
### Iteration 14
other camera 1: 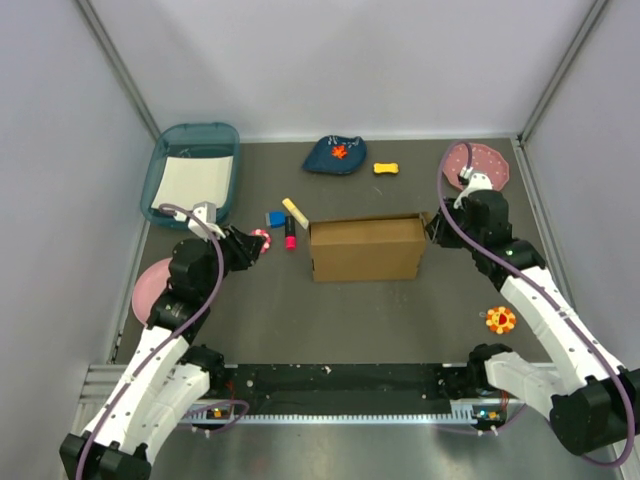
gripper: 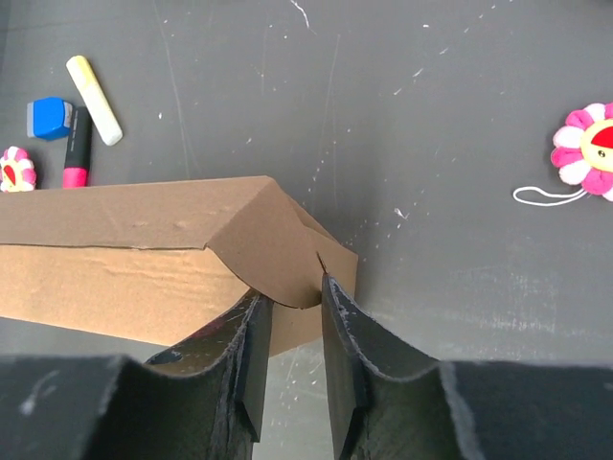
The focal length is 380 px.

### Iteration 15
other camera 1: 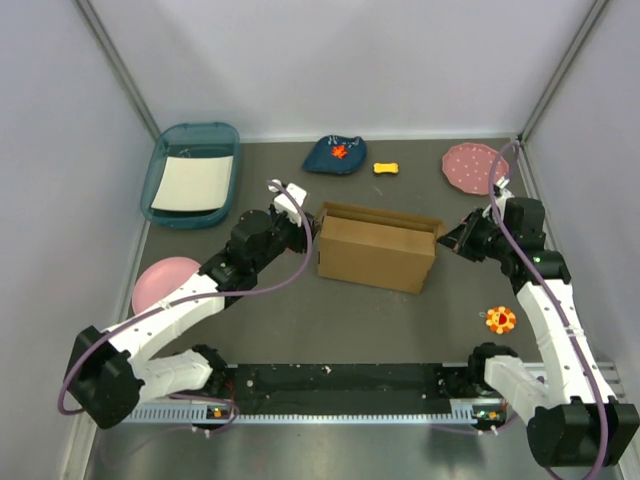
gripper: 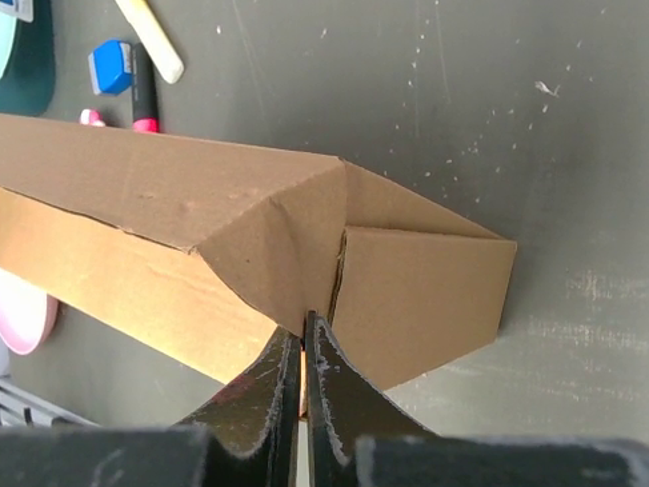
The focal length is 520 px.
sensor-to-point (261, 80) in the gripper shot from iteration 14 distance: 0.366m.
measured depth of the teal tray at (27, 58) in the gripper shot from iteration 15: 0.588m.
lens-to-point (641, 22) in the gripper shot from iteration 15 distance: 0.254m.
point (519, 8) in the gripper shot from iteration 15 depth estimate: 0.288m.
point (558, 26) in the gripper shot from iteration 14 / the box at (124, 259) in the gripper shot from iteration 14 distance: 0.348m.
